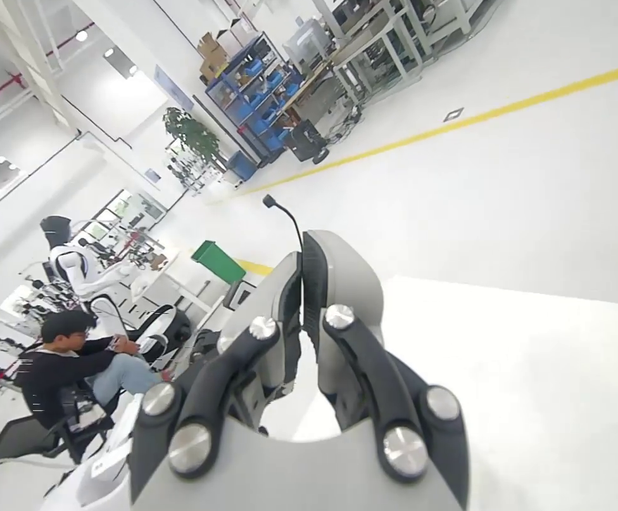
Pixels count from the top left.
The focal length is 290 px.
is the spot at pixel 489,184 nearer to camera compared to the spot at pixel 152,149
(Y/N)
Y.
Would you say the spot at pixel 324,213 is behind the spot at pixel 188,142, depth-wise, from the camera's view? (Y/N)
N.
Quick one: depth of the spot at pixel 210,258? [feet]
In this image, the depth of the spot at pixel 210,258 is roughly 8.5 feet.
What's the depth of the spot at pixel 179,322 in this frame? [feet]
The depth of the spot at pixel 179,322 is 8.7 feet.
20 feet: is the spot at pixel 316,111 farther than that from the camera? (Y/N)
N.
